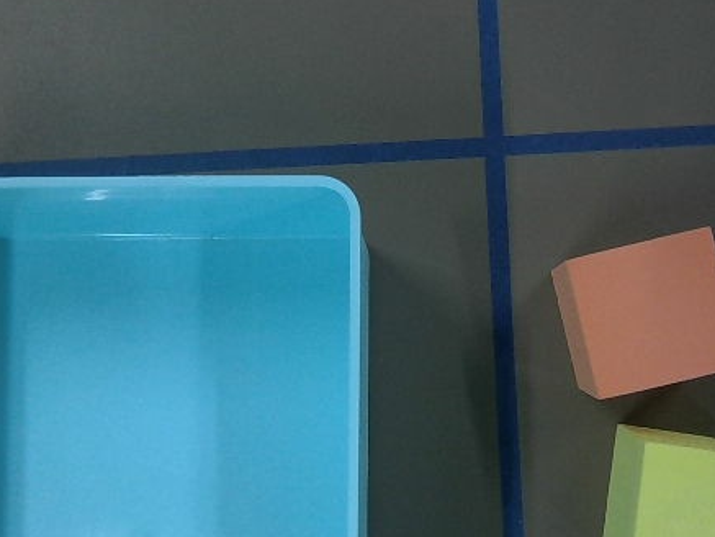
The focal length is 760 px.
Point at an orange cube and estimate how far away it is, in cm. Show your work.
Location: (648, 311)
Edges: (629, 244), (664, 385)
Span in pixels = sqrt((664 - 629)^2 + (385 - 244)^2) = 145 px
Real span: about 6.2 cm
Distance from the camera = focal length * real span / span in pixels = 760 * 6.2 / 145 = 32.5 cm
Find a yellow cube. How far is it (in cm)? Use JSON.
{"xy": [696, 518], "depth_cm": 31.5}
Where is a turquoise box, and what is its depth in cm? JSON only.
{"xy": [139, 441], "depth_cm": 38.1}
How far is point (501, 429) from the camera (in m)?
0.379
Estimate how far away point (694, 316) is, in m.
0.322
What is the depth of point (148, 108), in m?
0.392
